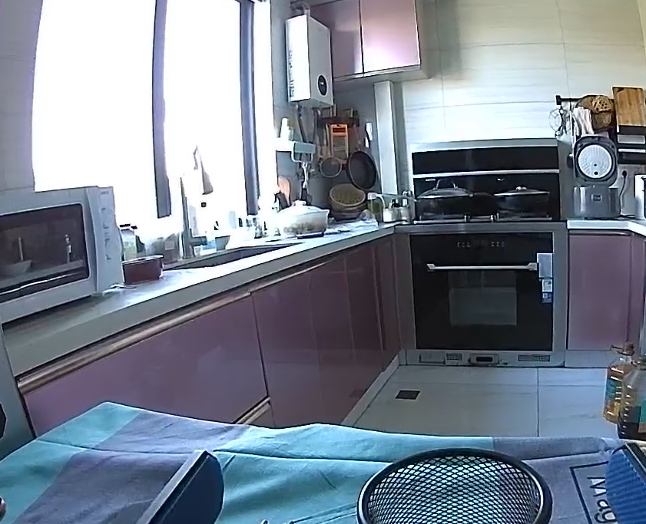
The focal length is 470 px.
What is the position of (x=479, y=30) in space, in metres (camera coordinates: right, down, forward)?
(0.891, -1.474, 2.573)

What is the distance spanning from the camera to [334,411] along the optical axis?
1703 millimetres

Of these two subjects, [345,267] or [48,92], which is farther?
[345,267]

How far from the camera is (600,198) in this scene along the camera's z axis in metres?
2.09

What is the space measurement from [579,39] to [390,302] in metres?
1.97

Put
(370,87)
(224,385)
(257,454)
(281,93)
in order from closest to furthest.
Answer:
(257,454), (224,385), (281,93), (370,87)

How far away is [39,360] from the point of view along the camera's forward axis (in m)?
0.65

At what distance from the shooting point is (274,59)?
7.838 feet

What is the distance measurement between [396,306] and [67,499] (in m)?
2.24

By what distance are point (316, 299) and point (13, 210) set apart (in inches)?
41.42

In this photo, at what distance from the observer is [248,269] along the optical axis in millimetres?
1228

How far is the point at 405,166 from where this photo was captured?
9.381ft

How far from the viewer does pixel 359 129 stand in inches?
114.59

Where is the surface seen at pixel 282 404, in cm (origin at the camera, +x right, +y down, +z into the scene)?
(-12.7, 41.3, 134.3)

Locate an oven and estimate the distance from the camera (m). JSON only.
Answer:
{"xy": [482, 291], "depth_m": 2.310}

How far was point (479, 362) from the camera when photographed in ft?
7.76

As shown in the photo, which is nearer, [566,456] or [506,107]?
[566,456]

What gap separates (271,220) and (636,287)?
6.037 ft
